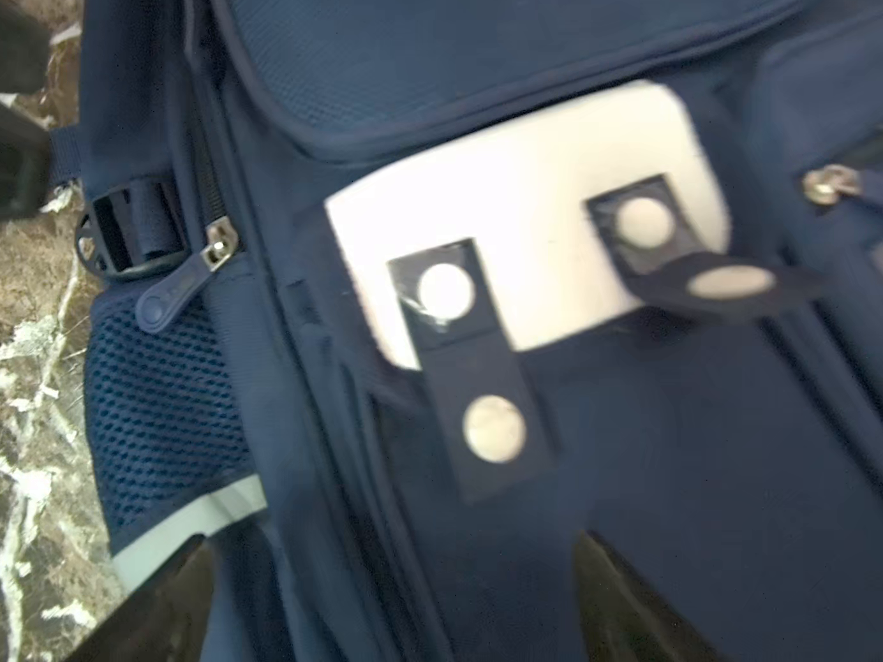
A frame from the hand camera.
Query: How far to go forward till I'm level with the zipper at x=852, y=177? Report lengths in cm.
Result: 6.2 cm from the fingertips.
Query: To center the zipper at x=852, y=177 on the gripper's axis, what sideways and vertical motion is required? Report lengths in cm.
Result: Move 13.7 cm right and 5.6 cm up.
